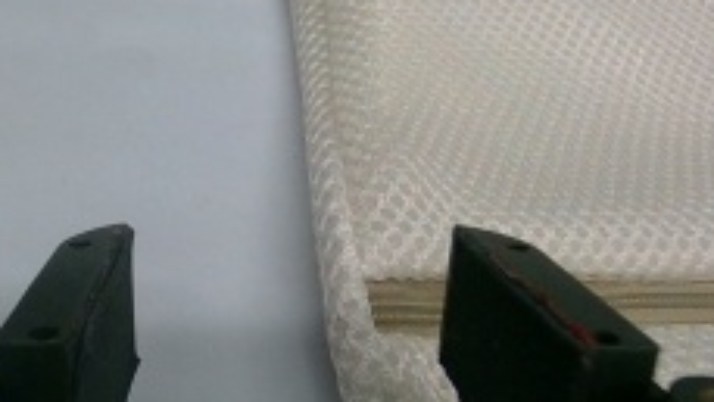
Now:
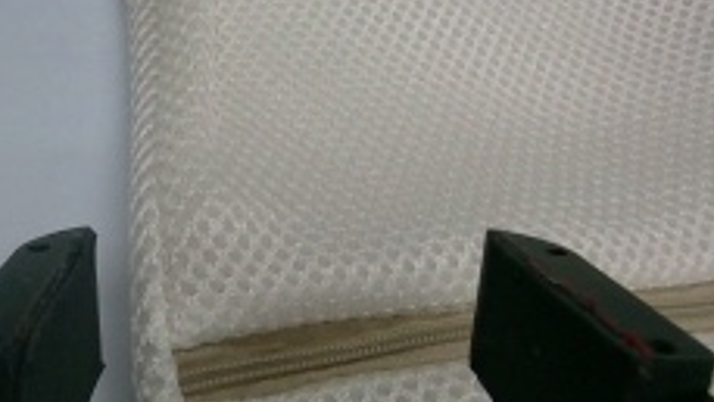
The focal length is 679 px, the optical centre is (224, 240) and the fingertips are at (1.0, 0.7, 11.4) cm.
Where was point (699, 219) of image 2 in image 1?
out of view
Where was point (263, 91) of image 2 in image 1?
[426, 79]
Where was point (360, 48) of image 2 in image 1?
[514, 50]
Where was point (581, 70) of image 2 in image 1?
out of view
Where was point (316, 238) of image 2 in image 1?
[490, 198]
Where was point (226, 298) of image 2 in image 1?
[413, 239]
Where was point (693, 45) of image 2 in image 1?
out of view
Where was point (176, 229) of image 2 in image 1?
[363, 175]
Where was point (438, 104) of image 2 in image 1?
[591, 103]
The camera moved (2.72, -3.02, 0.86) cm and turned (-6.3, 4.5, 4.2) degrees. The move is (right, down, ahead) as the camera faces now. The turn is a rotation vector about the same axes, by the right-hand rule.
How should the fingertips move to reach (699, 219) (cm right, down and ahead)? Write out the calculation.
Same point in image 1: out of view, so can't triangulate
Depth: about 16.1 cm
Right of the camera = (x - centre x) * depth / focal length = (699 - 224) * 16.1 / 679 = 11.3 cm
Down from the camera = (y - centre y) * depth / focal length = (219 - 240) * 16.1 / 679 = -0.5 cm
From the fingertips = (right, down, depth) - fingertips = (11.3, -0.5, 16.1) - (1.0, 0.7, 11.4) = (10.3, -1.2, 4.7) cm
Would closing now pinch that exact spot? no
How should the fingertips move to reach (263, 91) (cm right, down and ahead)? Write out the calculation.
Same point in image 1: (426, 79)
Lens distortion: small
Corrected for the turn = (426, 79) rotated by (6.3, -4.5, -4.2) degrees = (360, -11)
Disparity in y = -11 - 91 = -102 px
Pixels from centre = -11 - 240 = -251 px
Depth = (focal length * move down - pixels from centre * move ahead) / disparity = (679 * (-3.02) - (-251) * 0.86) / (-102) = (-2050.58 - (-215.86)) / (-102) = -1834.72 / (-102) = 18.0 cm
Right of the camera = (x - centre x) * depth / focal length = (263 - 224) * 18.0 / 679 = 1.0 cm
Down from the camera = (y - centre y) * depth / focal length = (91 - 240) * 18.0 / 679 = -3.9 cm
From the fingertips = (right, down, depth) - fingertips = (1.0, -3.9, 18.0) - (1.0, 0.7, 11.4) = (0.0, -4.6, 6.6) cm
Would closing now pinch that exact spot? no
